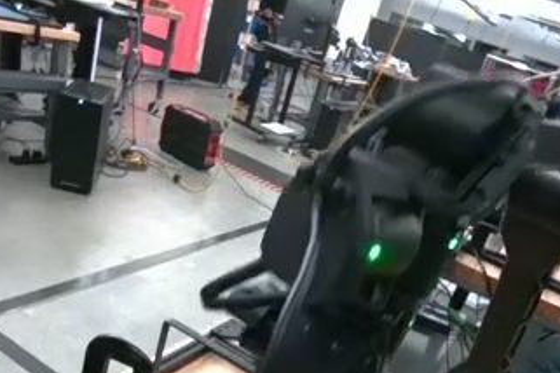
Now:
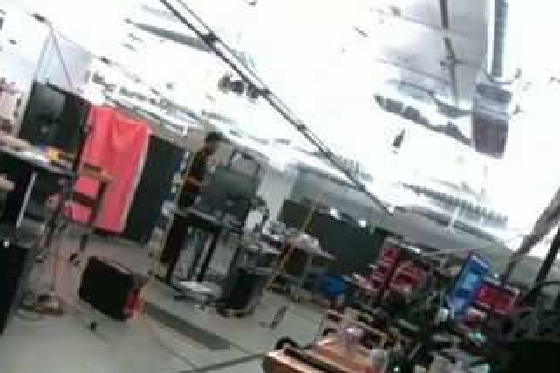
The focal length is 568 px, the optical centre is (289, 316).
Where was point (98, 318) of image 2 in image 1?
[181, 169]
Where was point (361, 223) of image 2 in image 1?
[459, 38]
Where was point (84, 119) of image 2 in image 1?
out of view
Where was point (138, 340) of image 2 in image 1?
[222, 190]
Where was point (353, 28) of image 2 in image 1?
out of view
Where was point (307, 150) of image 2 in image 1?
out of view
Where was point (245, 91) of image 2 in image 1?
out of view
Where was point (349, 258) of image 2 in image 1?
hidden
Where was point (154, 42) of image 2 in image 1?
out of view
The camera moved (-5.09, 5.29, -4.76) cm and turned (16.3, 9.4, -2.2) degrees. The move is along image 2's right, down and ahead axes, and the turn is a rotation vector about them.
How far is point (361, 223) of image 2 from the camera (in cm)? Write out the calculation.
Match in image 1: (459, 38)
Lens distortion: small
Without the rotation = (459, 38) rotated by (-16.3, -9.4, 2.2) degrees = (357, 228)
Disparity in y = 228 - 223 = 5 px, too small to triangulate
Depth: about 560.7 cm
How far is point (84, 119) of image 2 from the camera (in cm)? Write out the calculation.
Match in image 1: out of view, so can't triangulate
Depth: about 467.0 cm
